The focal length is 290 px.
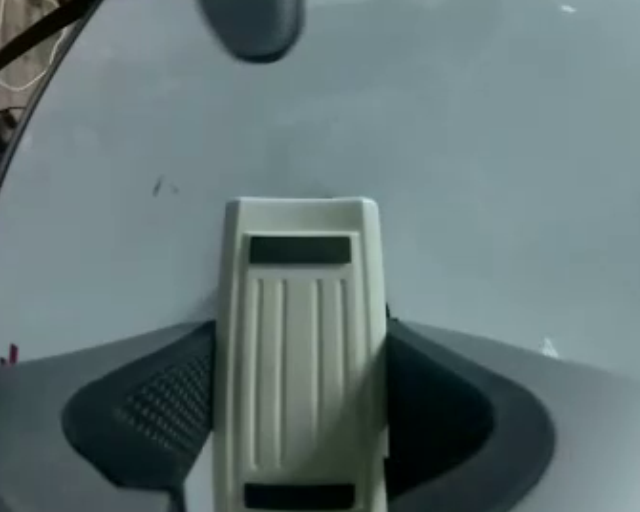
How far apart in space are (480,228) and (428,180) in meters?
0.031

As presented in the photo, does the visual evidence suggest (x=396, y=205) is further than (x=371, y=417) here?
Yes

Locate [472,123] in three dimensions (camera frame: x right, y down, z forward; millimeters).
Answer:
(79, -63, 126)

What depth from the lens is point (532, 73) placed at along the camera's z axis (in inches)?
4.96

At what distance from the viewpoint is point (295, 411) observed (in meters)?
0.082

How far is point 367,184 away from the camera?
0.128 meters

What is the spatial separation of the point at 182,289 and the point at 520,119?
188mm

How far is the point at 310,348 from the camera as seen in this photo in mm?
84

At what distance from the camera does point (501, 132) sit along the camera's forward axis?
0.123 meters

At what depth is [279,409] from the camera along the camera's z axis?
0.082 m

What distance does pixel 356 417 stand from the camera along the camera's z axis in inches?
3.24

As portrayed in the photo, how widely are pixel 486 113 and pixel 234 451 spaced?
17.7cm

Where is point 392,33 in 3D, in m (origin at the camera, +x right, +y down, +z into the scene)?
(0.049, -0.138, 0.146)

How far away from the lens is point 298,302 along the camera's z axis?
0.087m

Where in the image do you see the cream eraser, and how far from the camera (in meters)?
(298, 367), 0.083 meters

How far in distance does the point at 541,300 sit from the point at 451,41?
15.3 centimetres

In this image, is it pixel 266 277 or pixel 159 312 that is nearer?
pixel 266 277

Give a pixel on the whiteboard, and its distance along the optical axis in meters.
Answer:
(507, 121), 0.123 meters

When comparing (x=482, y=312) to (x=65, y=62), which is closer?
(x=482, y=312)
